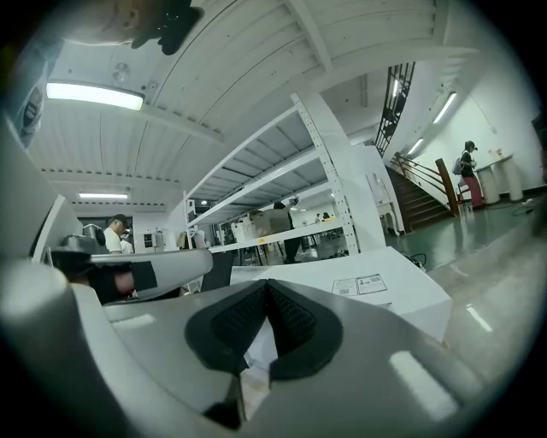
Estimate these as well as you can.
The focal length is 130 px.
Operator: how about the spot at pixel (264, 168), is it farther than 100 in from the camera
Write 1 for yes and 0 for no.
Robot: 0
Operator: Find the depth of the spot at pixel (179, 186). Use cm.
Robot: 302.7 cm
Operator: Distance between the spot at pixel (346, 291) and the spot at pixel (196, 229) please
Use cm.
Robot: 557.7 cm
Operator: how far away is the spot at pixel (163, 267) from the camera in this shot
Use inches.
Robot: 3.1 in
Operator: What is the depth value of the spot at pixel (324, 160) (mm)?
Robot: 677 mm
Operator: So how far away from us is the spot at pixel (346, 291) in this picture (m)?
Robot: 0.185 m
